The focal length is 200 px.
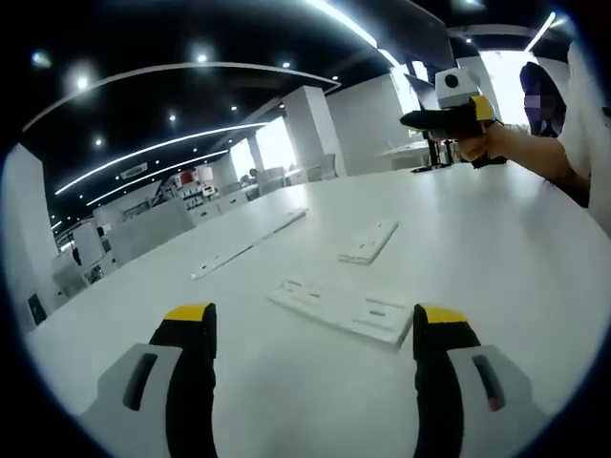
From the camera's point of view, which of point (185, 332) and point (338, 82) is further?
point (338, 82)

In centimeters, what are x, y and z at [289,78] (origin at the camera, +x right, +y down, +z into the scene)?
(-46.2, -301.6, 343.9)

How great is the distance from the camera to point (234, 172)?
5456 millimetres

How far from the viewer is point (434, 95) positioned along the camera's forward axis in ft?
2.349

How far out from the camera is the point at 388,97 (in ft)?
12.587

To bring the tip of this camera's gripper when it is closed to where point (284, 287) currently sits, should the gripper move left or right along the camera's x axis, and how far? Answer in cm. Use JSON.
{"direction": "left", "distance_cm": 2.6}

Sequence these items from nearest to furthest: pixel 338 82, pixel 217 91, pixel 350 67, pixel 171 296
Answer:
pixel 171 296 → pixel 217 91 → pixel 350 67 → pixel 338 82

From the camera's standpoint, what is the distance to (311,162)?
4.573 m

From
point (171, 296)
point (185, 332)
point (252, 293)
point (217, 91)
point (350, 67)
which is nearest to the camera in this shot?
point (185, 332)

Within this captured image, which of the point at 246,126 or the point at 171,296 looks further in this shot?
the point at 246,126

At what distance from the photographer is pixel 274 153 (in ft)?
17.742

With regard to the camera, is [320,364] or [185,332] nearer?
[185,332]

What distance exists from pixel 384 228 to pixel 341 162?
4.572 meters

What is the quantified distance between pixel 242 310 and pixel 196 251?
13.23 inches

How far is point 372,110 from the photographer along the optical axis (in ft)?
13.759

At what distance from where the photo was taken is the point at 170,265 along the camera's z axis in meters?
0.386

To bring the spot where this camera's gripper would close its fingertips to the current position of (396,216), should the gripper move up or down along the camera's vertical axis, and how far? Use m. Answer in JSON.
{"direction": "up", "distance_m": 0.061}

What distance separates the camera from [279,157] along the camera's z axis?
5382mm

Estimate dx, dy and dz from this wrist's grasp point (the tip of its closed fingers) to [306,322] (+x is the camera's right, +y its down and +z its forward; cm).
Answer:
(-0.1, 2.9, 2.3)

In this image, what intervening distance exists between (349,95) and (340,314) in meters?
5.474

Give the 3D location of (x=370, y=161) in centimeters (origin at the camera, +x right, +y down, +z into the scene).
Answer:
(146.8, -150.8, 471.1)

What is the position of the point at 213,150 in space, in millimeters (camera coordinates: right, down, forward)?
(-2897, -2126, 5177)

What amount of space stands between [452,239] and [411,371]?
6.38 inches

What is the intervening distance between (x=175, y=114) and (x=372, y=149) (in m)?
4.548

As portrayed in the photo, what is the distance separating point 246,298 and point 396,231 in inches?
8.01

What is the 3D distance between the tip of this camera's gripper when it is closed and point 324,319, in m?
0.036

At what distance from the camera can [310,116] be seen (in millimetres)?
4140
